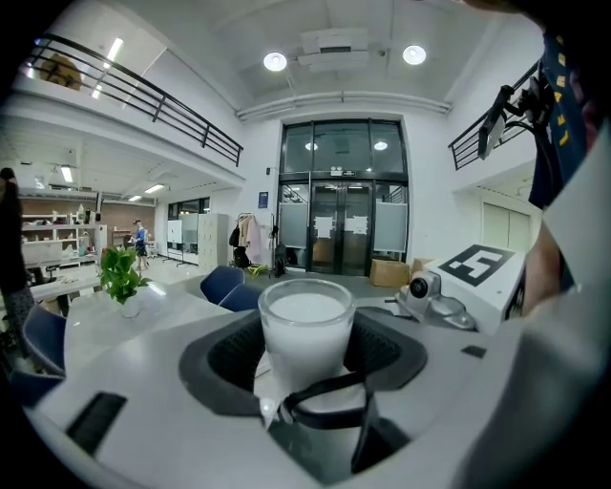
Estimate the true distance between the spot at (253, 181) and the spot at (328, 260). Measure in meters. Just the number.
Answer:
3.07
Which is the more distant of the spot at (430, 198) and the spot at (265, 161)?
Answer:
spot at (265, 161)
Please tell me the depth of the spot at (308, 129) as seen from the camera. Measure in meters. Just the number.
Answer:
3.76
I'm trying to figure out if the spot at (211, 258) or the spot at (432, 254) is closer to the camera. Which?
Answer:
spot at (432, 254)
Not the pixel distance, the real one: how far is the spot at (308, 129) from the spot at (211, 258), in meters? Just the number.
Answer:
4.85
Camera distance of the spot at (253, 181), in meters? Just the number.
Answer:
3.83
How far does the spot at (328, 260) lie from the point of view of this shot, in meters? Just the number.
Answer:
3.82
